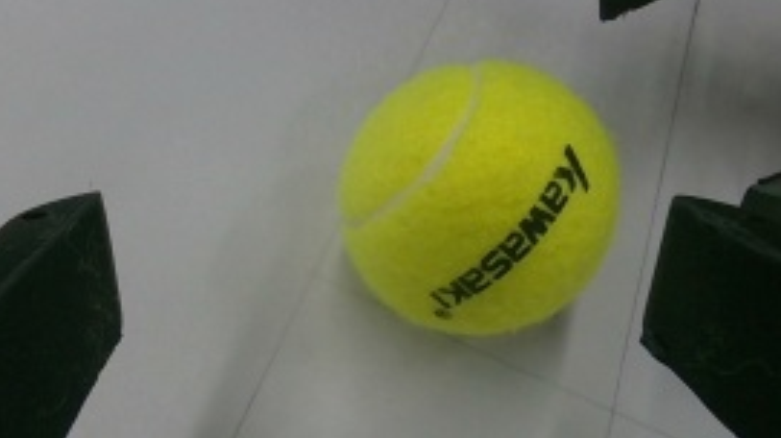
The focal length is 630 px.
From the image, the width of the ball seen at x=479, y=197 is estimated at 6.1 cm.
